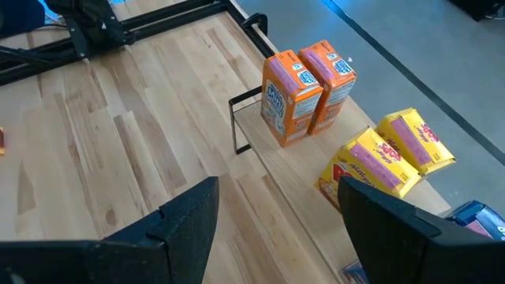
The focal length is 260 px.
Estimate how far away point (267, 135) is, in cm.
40.7
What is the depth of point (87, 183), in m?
0.511
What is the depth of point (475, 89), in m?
1.782
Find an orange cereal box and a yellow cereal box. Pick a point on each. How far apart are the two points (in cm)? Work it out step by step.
Orange cereal box: pixel (292, 87), depth ≈ 29.5 cm
Yellow cereal box: pixel (404, 129), depth ≈ 27.1 cm
Difference in the image plane ≈ 12.7 cm
Depth difference = 29.5 − 27.1 = 2.4 cm
Total distance = √(difference in the image plane² + depth difference²) = √(12.7² + 2.4²) = 12.9 cm
